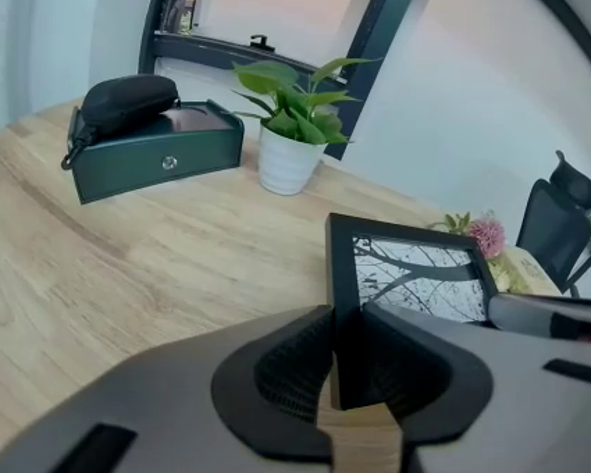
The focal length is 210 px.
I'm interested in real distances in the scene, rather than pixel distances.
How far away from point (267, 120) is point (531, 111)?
1.151 meters

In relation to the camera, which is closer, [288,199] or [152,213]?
[152,213]

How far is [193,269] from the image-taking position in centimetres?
20.7

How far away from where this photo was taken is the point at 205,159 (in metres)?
0.305

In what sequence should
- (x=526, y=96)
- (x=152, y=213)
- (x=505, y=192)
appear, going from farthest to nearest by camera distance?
1. (x=505, y=192)
2. (x=526, y=96)
3. (x=152, y=213)

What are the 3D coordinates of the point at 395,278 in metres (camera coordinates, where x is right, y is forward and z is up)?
(0.062, 0.123, -0.029)

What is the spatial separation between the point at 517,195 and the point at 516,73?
0.646 m

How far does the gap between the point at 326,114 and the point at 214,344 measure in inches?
12.73

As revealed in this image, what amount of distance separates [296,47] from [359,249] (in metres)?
0.922

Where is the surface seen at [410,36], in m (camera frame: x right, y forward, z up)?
(0.367, 0.459, 0.700)

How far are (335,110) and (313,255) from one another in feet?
2.019

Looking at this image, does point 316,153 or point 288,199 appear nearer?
point 316,153

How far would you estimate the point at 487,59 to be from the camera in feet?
1.335

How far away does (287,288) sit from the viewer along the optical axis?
21.7 centimetres

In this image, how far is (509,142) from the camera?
22.57 inches

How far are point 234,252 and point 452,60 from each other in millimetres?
936

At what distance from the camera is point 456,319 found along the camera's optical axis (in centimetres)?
11.5

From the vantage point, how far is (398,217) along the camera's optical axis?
0.378m

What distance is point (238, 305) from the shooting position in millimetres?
193

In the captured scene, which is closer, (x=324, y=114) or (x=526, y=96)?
(x=324, y=114)

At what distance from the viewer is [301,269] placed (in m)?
0.239

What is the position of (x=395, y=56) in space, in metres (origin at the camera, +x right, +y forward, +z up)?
(0.324, 0.518, 0.638)

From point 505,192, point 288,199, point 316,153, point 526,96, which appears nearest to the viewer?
point 316,153
